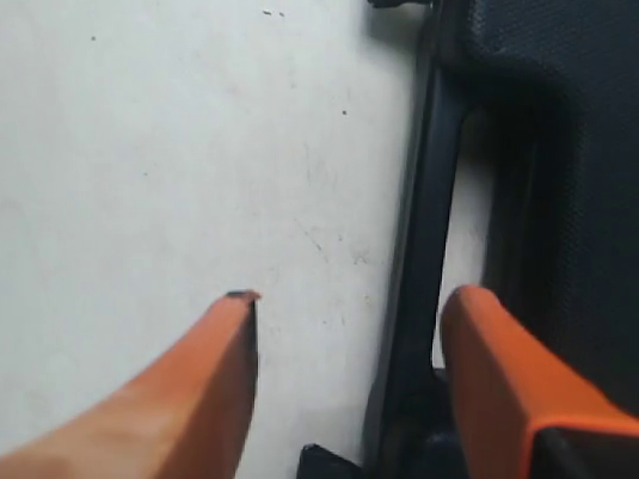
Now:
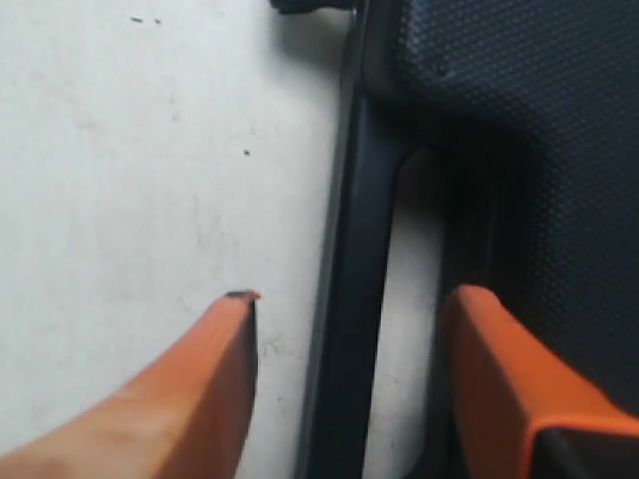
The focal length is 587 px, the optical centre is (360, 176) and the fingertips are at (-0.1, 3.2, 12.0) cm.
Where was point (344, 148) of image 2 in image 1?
[422, 109]
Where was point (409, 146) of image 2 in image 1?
[468, 104]
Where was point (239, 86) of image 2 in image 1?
[340, 62]
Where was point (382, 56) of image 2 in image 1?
[453, 37]
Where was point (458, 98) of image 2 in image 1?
[507, 68]
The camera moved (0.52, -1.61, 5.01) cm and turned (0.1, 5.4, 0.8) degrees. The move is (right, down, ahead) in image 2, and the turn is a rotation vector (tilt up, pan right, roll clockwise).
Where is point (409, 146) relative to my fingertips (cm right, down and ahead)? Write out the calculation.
In image 1: (468, 104)
Lens distortion: small
With the camera's turn undone = (468, 104) rotated by (-0.1, -5.4, -0.8) degrees = (411, 105)
Parallax in y = 105 − 146 = -41 px
Pixels from centre = 105 − 176 = -71 px
Depth = (focal length × move down − pixels from centre × move ahead) ÷ parallax = (587 × (-1.61) − (-71) × 5.01) ÷ (-41) = (-945.07 − (-355.71)) ÷ (-41) = -589.36 ÷ (-41) = 14.4 cm
Right of the camera = (x − centre x) × depth ÷ focal length = (409 − 360) × 14.4 ÷ 587 = 1.2 cm
Down from the camera = (y − centre y) × depth ÷ focal length = (146 − 176) × 14.4 ÷ 587 = -0.7 cm
From the fingertips = (right, down, depth) − fingertips = (1.2, -0.7, 14.4) − (-0.1, 3.2, 12.0) = (1.3, -3.9, 2.4) cm
Between the fingers? no
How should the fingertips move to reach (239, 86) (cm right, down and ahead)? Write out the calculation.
In image 1: (340, 62)
Lens distortion: small
With the camera's turn undone = (340, 62) rotated by (-0.1, -5.4, -0.8) degrees = (283, 63)
Parallax in x = 283 − 239 = 44 px
Pixels from centre = 283 − 360 = -77 px
Depth = (focal length × move right − pixels from centre × move ahead) ÷ parallax = (587 × 0.52 − (-77) × 5.01) ÷ 44 = (305.24 − (-385.77)) ÷ 44 = 691.01 ÷ 44 = 15.7 cm
Right of the camera = (x − centre x) × depth ÷ focal length = (239 − 360) × 15.7 ÷ 587 = -3.2 cm
Down from the camera = (y − centre y) × depth ÷ focal length = (86 − 176) × 15.7 ÷ 587 = -2.4 cm
From the fingertips = (right, down, depth) − fingertips = (-3.2, -2.4, 15.7) − (-0.1, 3.2, 12.0) = (-3.1, -5.6, 3.7) cm
Between the fingers? no
